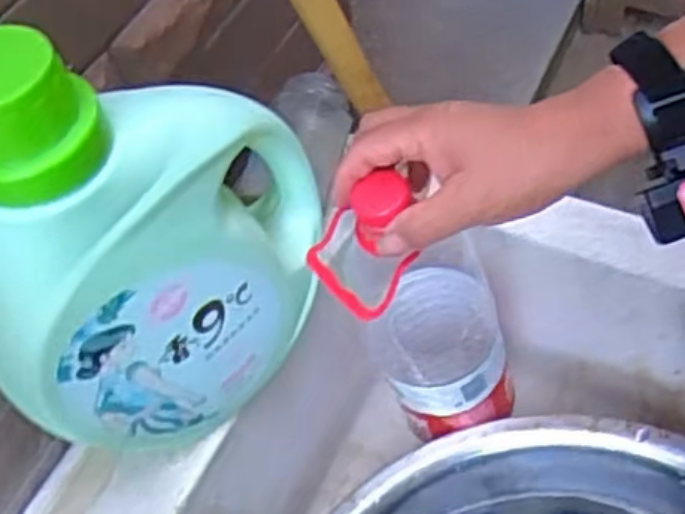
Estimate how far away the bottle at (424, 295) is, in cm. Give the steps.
Edge pixels: (355, 183), (503, 419)
Real span ≈ 17.8 cm
Apparent span = √((503 − 355)² + (419 − 183)²) = 279 px
Focal length ≈ 870 px
Depth = focal length × real span / apparent span = 870 × 17.8 / 279 = 55.5 cm
